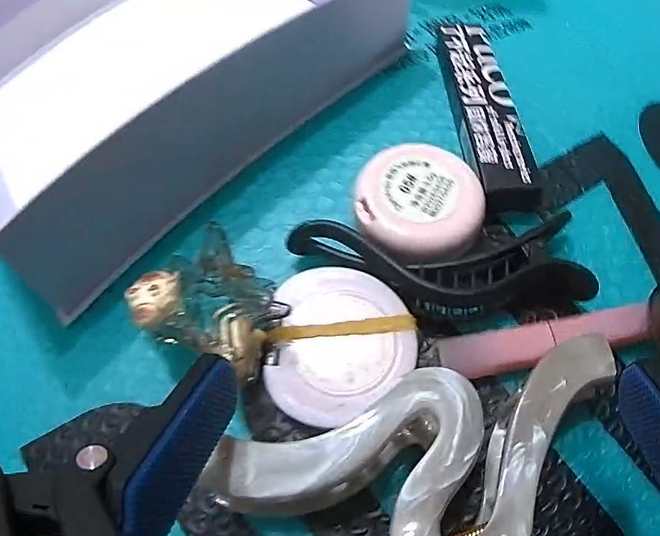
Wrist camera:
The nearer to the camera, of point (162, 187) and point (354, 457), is point (354, 457).
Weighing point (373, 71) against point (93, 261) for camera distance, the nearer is point (93, 261).
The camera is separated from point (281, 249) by 0.179 meters.
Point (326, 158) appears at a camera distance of 0.199 meters.
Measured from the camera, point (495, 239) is 0.174 meters away.
